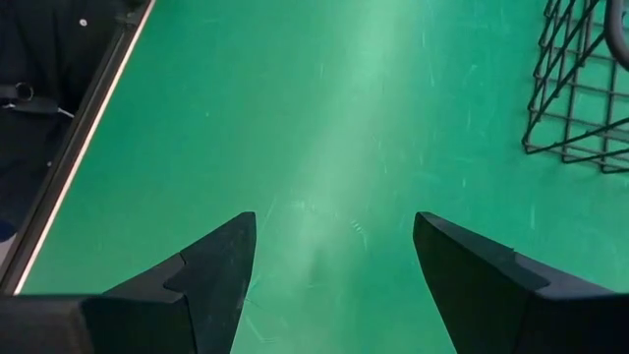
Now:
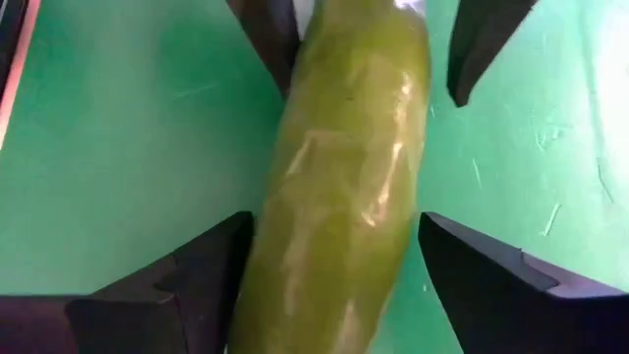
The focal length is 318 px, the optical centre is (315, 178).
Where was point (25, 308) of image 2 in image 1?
on the gripper
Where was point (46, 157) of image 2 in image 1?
[166, 44]
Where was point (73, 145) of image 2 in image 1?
[175, 41]
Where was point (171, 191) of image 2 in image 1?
[203, 61]
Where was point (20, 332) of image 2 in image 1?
on the gripper
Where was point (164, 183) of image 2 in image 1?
[202, 58]
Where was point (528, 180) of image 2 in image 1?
[350, 80]
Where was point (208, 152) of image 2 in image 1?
[220, 50]
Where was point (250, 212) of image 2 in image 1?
on the gripper
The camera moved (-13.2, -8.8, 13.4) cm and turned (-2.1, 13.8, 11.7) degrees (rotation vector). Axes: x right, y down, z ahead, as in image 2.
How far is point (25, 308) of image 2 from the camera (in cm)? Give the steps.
In image 1: it moves with the camera, so can't triangulate
Estimated depth ≈ 3.4 cm
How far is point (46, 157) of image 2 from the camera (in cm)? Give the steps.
In image 1: (166, 44)
Lens distortion: small
With the camera's turn undone = (166, 44) rotated by (2.1, -13.8, -11.7) degrees = (23, 53)
Shift in y = 53 - 157 = -104 px
Pixels from centre = 53 - 178 = -125 px
Depth = (focal length · move down - pixels from centre · move ahead) / shift = (318 · (-8.8) - (-125) · 13.4) / (-104) = (-2798.4 - (-1675)) / (-104) = -1123.4 / (-104) = 10.8 cm
